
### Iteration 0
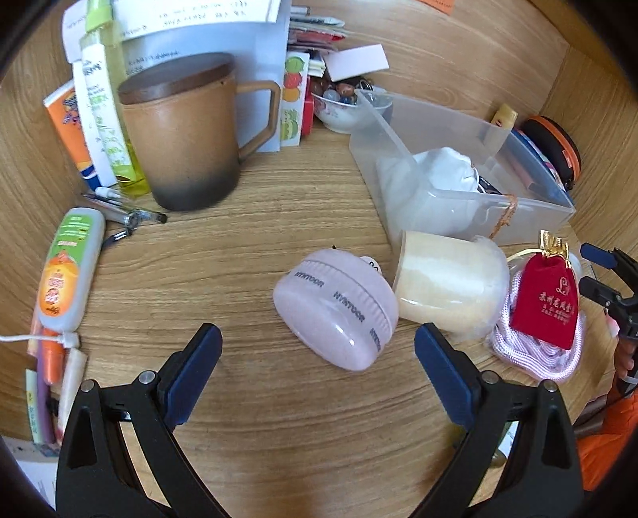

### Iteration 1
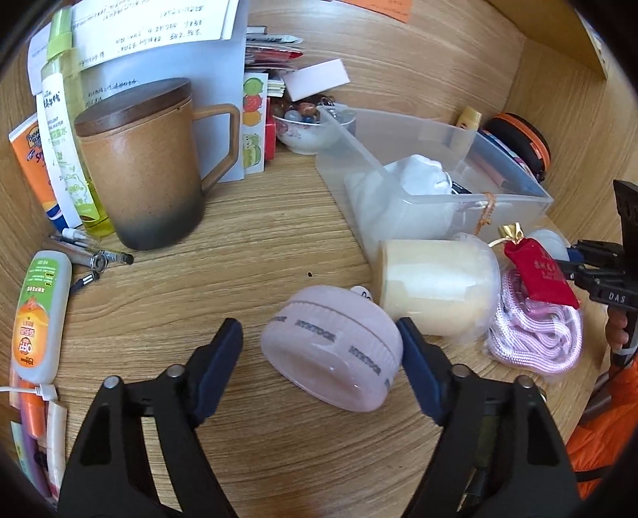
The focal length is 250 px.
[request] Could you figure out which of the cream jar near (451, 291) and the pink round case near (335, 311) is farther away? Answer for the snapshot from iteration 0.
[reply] cream jar
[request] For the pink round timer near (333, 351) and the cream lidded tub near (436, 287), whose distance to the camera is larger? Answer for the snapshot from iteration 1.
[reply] cream lidded tub
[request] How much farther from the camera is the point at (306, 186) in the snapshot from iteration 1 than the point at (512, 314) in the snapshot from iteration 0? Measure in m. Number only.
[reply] 0.103
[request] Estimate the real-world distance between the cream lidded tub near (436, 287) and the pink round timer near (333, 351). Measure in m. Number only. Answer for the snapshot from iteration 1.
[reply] 0.065
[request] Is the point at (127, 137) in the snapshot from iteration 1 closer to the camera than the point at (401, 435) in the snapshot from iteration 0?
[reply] yep
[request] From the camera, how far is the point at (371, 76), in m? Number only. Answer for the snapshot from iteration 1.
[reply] 0.288
